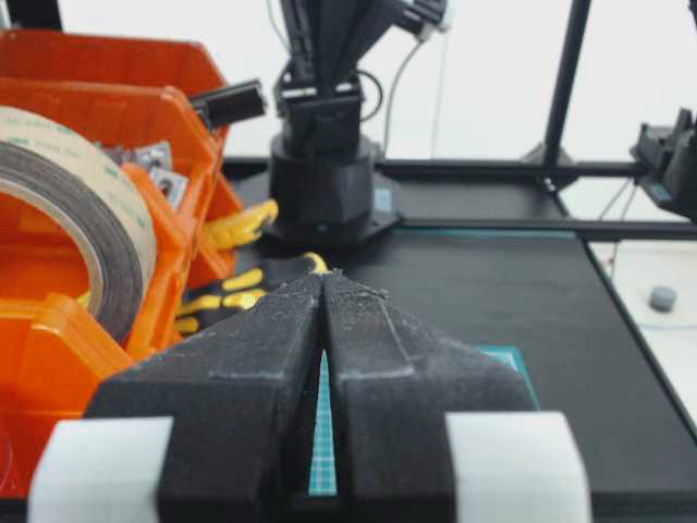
### Find the depth of point (112, 473). Measure in cm. Digits only.
6.4

### How much distance separates the camera from point (442, 303)? Measure in cm. Digits only.
72.3

### Which is further into the scene, point (392, 327) or point (75, 129)?
point (75, 129)

### Depth estimate for point (513, 307), please. Measure in cm. Digits only.
72.3

### Estimate how far from the lens point (83, 498) is. Measure in cm. Digits only.
6.3

### From the camera, how far is point (493, 489)? Measure in cm. Digits only.
6.3

